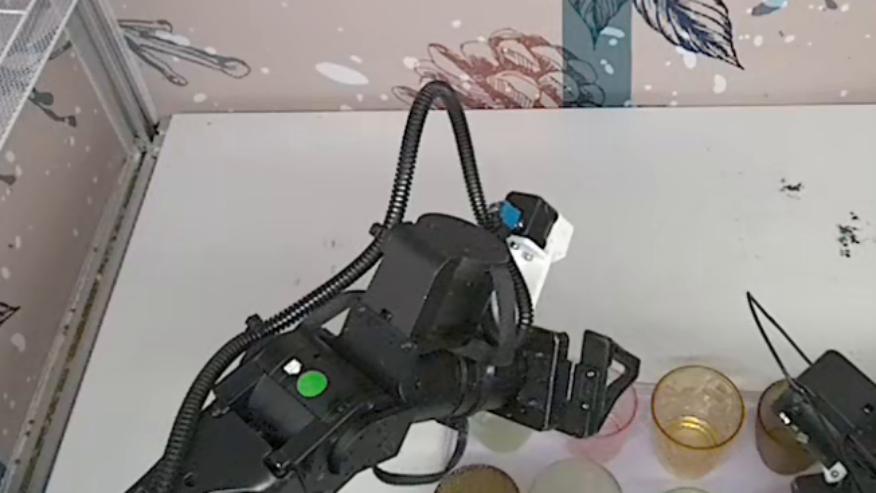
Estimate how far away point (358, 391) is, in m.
0.510
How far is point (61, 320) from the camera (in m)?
1.100
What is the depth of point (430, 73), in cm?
122.4
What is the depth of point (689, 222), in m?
1.121
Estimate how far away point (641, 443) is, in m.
0.939
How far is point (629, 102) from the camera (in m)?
1.251
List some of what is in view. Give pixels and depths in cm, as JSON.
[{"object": "yellow faceted glass", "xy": [692, 415], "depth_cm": 94.1}]
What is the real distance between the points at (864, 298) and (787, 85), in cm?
30.8
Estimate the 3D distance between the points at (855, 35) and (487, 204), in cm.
72.3
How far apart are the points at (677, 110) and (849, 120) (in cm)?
21.8
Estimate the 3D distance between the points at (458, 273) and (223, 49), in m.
0.783
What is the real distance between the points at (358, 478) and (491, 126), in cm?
76.7
